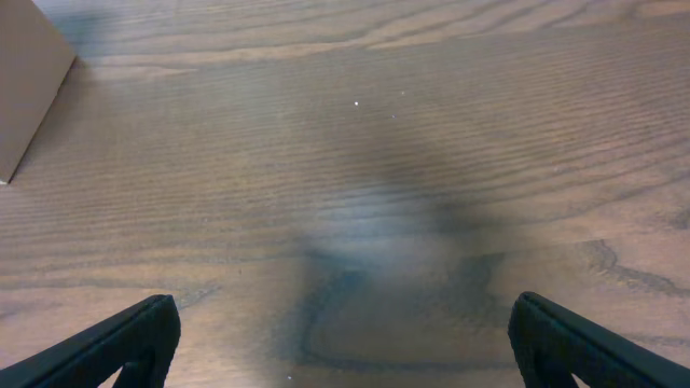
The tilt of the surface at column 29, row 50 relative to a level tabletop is 89°.
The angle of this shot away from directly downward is 30°.
